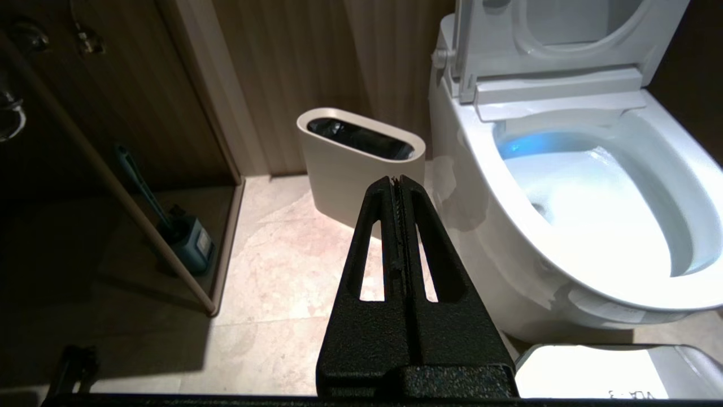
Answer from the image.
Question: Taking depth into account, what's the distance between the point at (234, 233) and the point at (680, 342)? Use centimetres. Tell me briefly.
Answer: The Euclidean distance from the point at (234, 233) to the point at (680, 342) measures 114.1 centimetres.

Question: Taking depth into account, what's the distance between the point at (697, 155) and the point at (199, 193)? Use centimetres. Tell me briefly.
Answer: The Euclidean distance from the point at (697, 155) to the point at (199, 193) measures 125.5 centimetres.

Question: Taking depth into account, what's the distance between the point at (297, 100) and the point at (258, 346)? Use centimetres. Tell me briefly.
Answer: The Euclidean distance from the point at (297, 100) to the point at (258, 346) measures 64.7 centimetres.

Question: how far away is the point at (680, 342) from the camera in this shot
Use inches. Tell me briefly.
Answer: In this image, the depth of the point at (680, 342) is roughly 31.4 inches.

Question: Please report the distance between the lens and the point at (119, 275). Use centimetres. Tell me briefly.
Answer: The distance between the lens and the point at (119, 275) is 103.6 centimetres.

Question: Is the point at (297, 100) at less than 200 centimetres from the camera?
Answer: Yes

